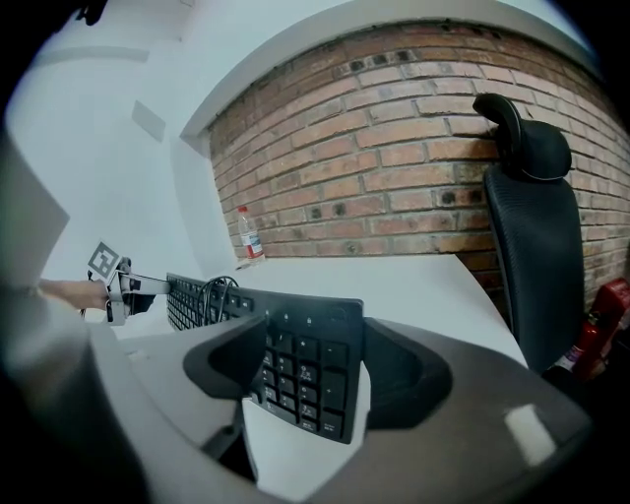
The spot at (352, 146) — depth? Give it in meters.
0.344 meters
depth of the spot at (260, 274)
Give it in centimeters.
46.6 centimeters
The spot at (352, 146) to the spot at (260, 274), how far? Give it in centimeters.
46.6 centimeters
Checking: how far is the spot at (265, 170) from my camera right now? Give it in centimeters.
48.3 centimeters
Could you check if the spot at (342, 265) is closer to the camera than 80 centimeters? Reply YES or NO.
YES
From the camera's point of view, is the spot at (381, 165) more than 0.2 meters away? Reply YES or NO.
YES
